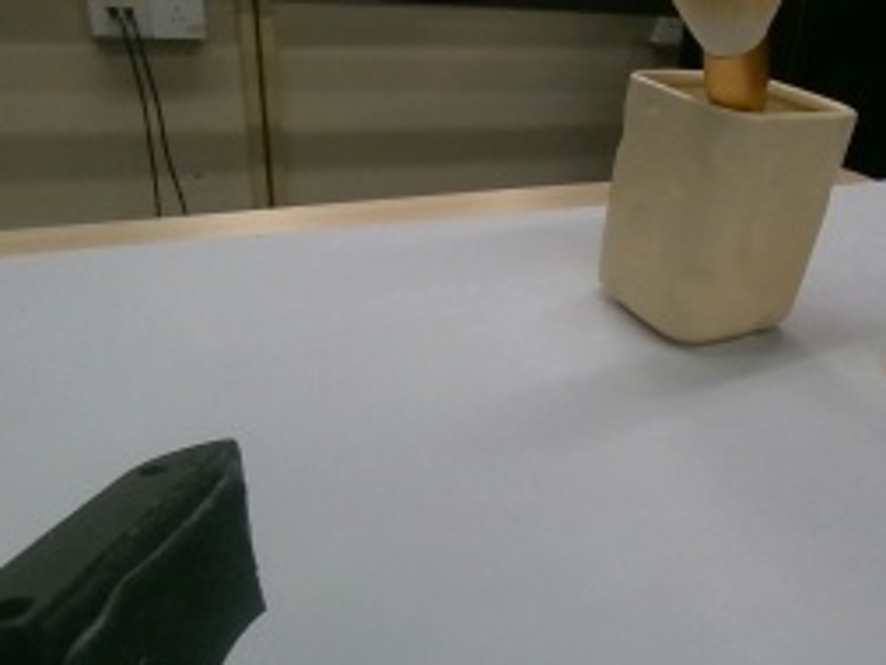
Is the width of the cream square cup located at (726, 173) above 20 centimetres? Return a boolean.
false
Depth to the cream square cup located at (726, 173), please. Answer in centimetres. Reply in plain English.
The depth of the cream square cup located at (726, 173) is 31.1 centimetres.
